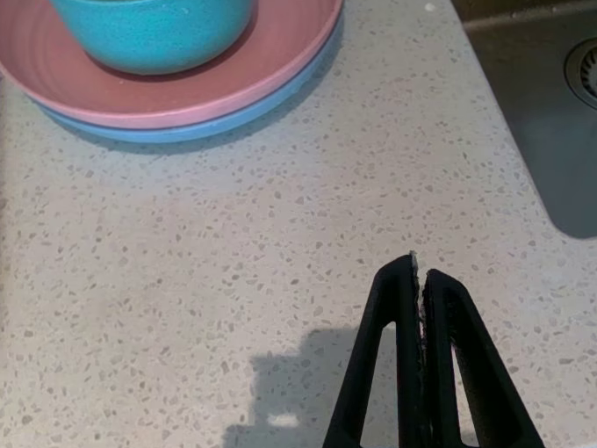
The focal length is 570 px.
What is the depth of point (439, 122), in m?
0.325
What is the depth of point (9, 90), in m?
0.340
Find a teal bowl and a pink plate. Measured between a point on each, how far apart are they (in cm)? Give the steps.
Teal bowl: pixel (153, 26), depth ~ 28.2 cm
Pink plate: pixel (106, 97), depth ~ 31.4 cm
Gap across the image ~ 4.4 cm
Depth gap = 31.4 - 28.2 = 3.2 cm
Total distance = sqrt(gap across the image**2 + depth gap**2) = sqrt(4.4**2 + 3.2**2) = 5.4 cm
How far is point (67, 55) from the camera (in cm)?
33.2
